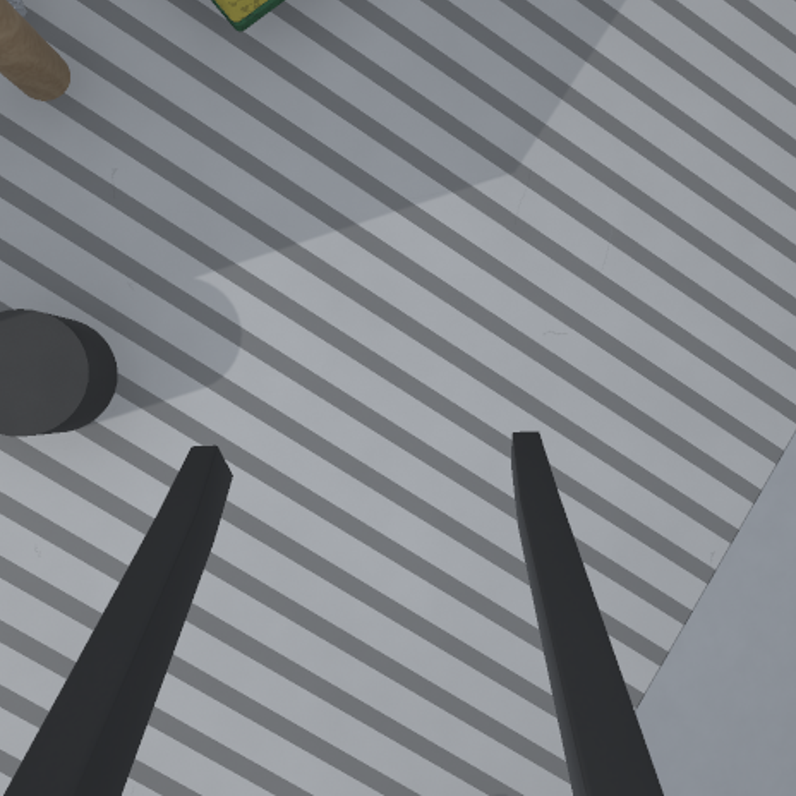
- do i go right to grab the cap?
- Nope
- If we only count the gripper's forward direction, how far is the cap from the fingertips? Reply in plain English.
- About 8.6 cm along the axis.
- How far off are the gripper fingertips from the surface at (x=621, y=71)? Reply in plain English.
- 24.3 cm, roughly.
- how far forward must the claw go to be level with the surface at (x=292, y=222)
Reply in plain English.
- 15.7 cm.
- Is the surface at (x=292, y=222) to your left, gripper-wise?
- Yep
